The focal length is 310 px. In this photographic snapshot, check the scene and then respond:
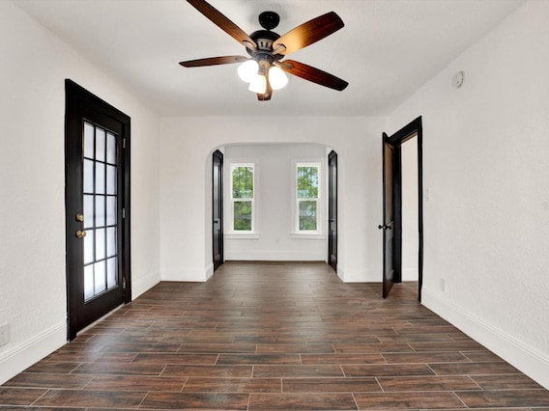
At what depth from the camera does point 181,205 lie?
477 centimetres

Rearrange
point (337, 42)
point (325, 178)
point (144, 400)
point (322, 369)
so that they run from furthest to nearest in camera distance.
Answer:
point (325, 178) → point (337, 42) → point (322, 369) → point (144, 400)

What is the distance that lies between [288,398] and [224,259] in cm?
489

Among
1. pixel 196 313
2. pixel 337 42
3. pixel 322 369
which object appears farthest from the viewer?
pixel 196 313

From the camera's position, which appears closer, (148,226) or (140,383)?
(140,383)

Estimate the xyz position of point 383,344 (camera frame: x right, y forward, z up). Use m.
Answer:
(0.89, 2.58, -1.15)

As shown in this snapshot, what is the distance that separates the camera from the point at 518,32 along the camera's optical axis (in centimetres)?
220

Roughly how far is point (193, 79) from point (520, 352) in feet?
12.0

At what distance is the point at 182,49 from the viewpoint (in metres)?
2.69

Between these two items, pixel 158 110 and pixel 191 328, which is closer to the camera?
pixel 191 328

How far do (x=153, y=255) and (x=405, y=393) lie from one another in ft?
12.0

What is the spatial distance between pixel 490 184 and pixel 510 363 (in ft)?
4.33

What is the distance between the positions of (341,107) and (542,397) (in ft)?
11.5

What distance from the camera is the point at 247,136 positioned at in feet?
15.4

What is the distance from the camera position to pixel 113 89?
11.0 feet

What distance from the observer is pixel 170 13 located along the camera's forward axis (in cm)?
219

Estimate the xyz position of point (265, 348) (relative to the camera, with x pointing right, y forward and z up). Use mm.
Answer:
(-75, 2503, -1151)

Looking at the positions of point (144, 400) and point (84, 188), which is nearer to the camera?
point (144, 400)

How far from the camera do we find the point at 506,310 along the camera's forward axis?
92.1 inches

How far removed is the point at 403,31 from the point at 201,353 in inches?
116

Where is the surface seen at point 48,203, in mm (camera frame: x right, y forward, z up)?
(-1751, 2399, 19)

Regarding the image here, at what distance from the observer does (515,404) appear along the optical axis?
5.95 feet

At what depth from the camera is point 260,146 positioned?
6.57m
